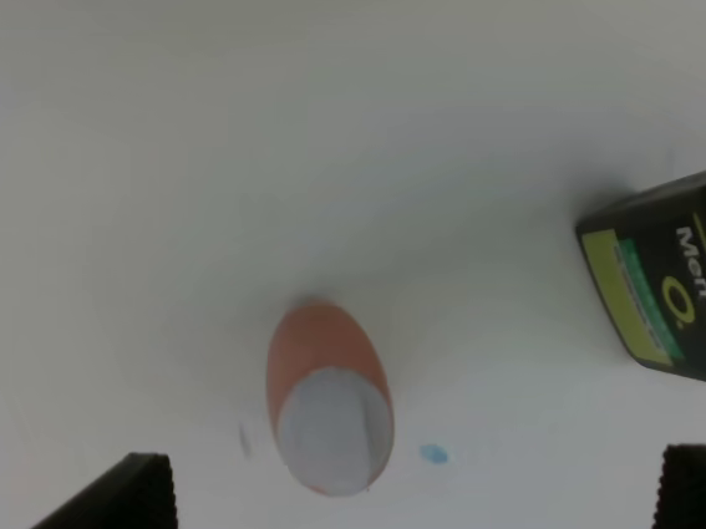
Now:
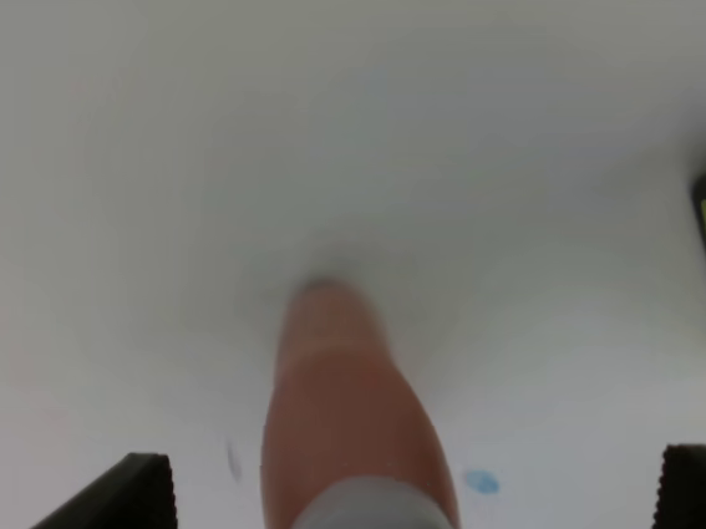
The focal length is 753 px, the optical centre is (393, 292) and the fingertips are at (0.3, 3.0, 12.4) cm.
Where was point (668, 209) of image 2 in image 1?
[560, 243]
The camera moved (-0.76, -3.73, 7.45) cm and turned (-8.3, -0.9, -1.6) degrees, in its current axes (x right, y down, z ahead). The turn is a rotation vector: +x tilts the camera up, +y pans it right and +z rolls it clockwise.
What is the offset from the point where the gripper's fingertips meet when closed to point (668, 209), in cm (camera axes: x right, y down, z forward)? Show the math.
In image 1: (560, 243)
Lens distortion: small
Corrected for the turn = (560, 243) rotated by (8.3, 0.9, 1.6) degrees = (579, 136)
Disparity in x = 579 − 668 = -89 px
Pixels from centre = 579 − 393 = 186 px
Depth = (focal length × move right − pixels from centre × move ahead) ÷ disparity = (753 × (-0.76) − 186 × 7.45) ÷ (-89) = (-572.28 − 1385.7) ÷ (-89) = -1957.98 ÷ (-89) = 22.0 cm
Right of the camera = (x − centre x) × depth ÷ focal length = (668 − 393) × 22.0 ÷ 753 = 8.0 cm
Down from the camera = (y − centre y) × depth ÷ focal length = (209 − 292) × 22.0 ÷ 753 = -2.4 cm
From the fingertips = (right, down, depth) − fingertips = (8.0, -2.4, 22.0) − (0.3, 3.0, 12.4) = (7.7, -5.4, 9.6) cm
Would closing now pinch that exact spot? no
